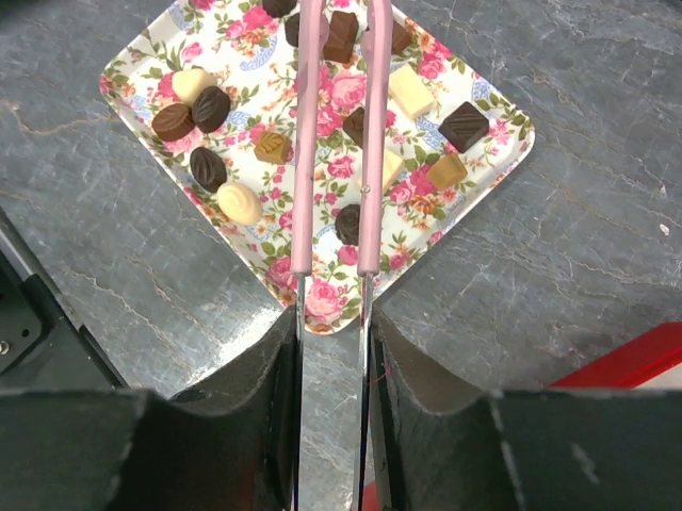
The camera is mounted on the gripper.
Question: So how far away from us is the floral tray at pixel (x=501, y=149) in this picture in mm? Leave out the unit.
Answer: 296

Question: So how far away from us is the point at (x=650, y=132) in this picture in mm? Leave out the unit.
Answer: 285

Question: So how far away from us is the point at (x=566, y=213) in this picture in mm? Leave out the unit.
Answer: 284

